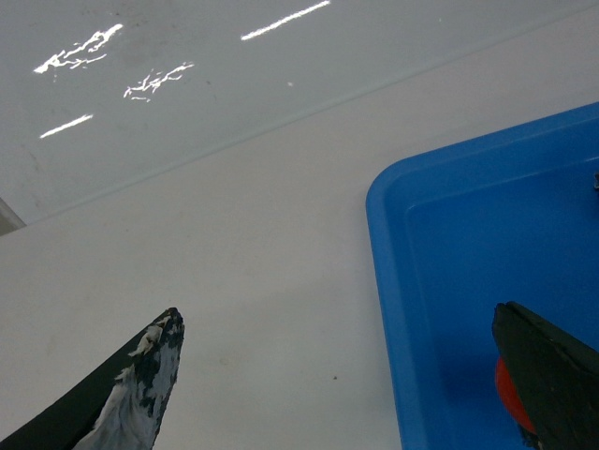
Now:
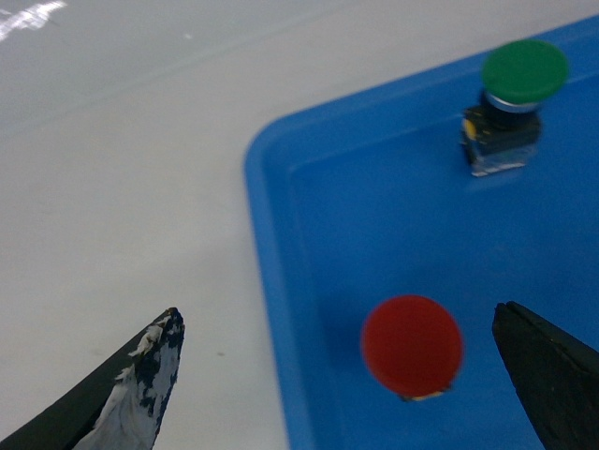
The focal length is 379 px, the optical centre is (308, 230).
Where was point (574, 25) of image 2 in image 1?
out of view
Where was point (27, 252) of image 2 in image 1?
[171, 270]
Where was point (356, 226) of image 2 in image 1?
[475, 265]
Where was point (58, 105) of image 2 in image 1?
[203, 149]
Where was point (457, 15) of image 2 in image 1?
[588, 59]
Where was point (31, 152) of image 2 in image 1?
[180, 187]
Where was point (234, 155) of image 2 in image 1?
[354, 193]
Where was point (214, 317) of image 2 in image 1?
[330, 342]
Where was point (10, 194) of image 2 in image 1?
[162, 221]
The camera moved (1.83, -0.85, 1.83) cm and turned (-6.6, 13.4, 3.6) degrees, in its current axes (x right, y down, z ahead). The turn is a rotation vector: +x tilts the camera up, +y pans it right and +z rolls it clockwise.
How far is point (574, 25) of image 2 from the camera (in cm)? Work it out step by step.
Match in image 1: out of view, so can't triangulate
Depth ≈ 23.4 cm
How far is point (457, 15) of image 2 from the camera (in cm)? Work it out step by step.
Match in image 1: (588, 59)
Lens distortion: small
Without the rotation = (588, 59) rotated by (6.6, -13.4, -3.6) degrees = (470, 16)
Shift in x = 470 − 457 = 13 px
Pixels from centre = 470 − 308 = 162 px
Depth = (focal length × move right − pixels from centre × move ahead) / shift = (379 × 1.83 − 162 × 1.83) / 13 = (693.57 − 296.46) / 13 = 397.11 / 13 = 30.5 cm
